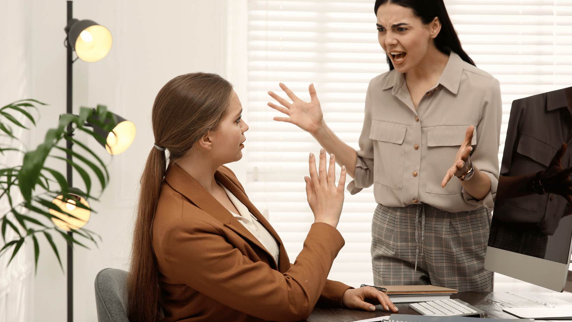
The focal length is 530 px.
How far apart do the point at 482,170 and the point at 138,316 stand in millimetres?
1194

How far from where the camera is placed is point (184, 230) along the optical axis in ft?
3.96

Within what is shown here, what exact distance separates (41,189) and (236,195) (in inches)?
70.2

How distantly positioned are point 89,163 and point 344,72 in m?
2.23

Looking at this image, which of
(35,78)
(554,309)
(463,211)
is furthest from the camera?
(35,78)

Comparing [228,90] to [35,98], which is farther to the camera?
[35,98]

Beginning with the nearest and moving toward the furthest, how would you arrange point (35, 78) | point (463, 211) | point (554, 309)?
point (554, 309), point (463, 211), point (35, 78)

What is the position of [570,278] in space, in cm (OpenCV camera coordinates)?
(105, 43, 196)

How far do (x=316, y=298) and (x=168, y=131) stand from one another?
22.4 inches

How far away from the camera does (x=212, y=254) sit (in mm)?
1198

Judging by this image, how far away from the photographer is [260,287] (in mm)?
1220

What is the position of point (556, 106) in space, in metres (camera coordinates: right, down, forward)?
(0.69, -0.14, 1.36)

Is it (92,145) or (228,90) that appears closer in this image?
(228,90)

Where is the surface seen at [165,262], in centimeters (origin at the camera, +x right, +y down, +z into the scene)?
(-28, 24, 125)

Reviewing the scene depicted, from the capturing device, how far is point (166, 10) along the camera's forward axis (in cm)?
296

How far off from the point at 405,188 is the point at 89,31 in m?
1.61

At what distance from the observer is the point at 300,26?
308 cm

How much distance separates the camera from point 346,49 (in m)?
3.10

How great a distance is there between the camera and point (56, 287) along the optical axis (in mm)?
2909

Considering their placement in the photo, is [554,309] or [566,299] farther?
[566,299]

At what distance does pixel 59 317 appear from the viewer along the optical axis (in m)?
2.91

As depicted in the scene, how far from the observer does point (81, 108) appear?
3.97 ft

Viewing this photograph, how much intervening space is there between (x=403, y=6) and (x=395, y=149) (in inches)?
19.6
